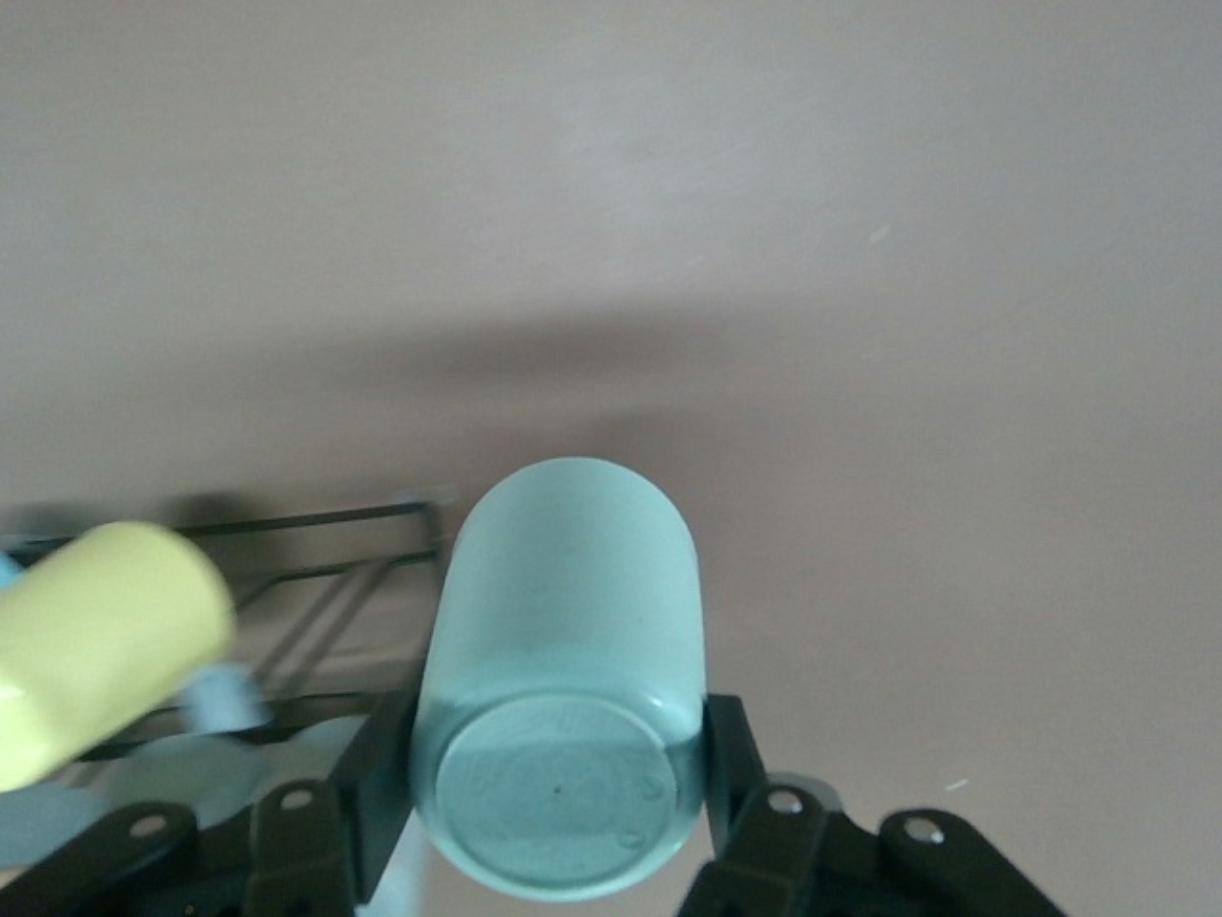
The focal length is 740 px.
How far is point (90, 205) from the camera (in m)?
0.34
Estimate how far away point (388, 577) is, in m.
0.39
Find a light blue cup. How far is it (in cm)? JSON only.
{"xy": [558, 763], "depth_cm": 13.3}
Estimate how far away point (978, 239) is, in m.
0.35
